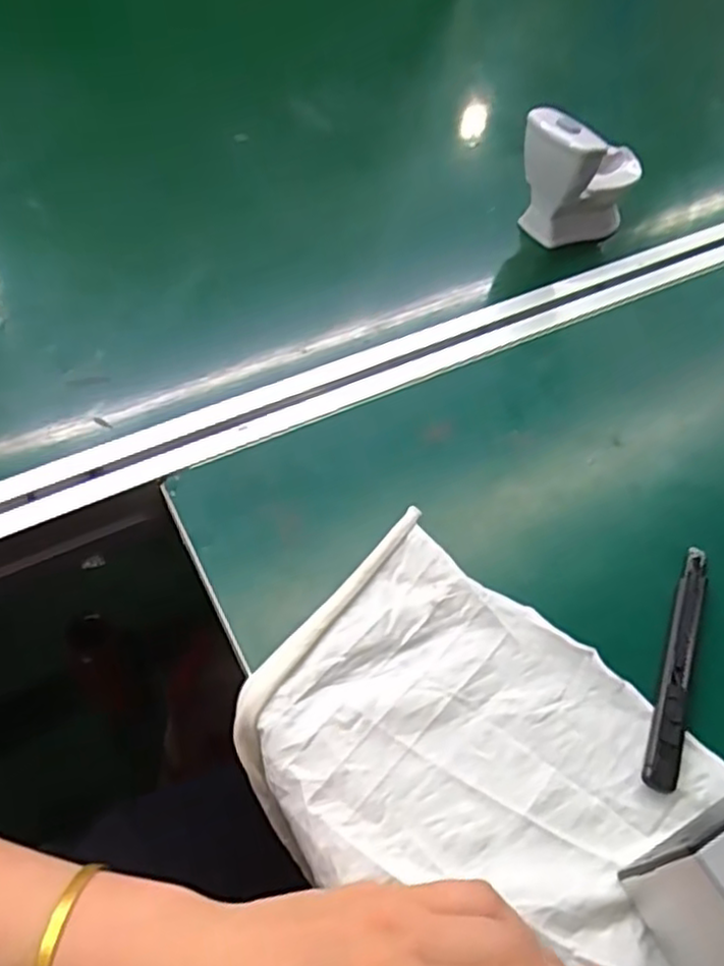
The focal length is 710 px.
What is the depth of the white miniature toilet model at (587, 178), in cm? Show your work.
Edge pixels: (553, 107), (553, 249)
True size across the view ≈ 11.6 cm
Apparent size = 249 − 107 = 142 px
Distance from the camera = focal length × true size ÷ apparent size = 710 × 11.6 ÷ 142 = 58.0 cm
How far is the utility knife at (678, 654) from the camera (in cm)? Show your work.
Edge pixels: (698, 548), (657, 792)
True size across the view ≈ 12.9 cm
Apparent size = √((698 − 657)² + (792 − 548)²) = 247 px
Distance from the camera = focal length × true size ÷ apparent size = 710 × 12.9 ÷ 247 = 37.1 cm
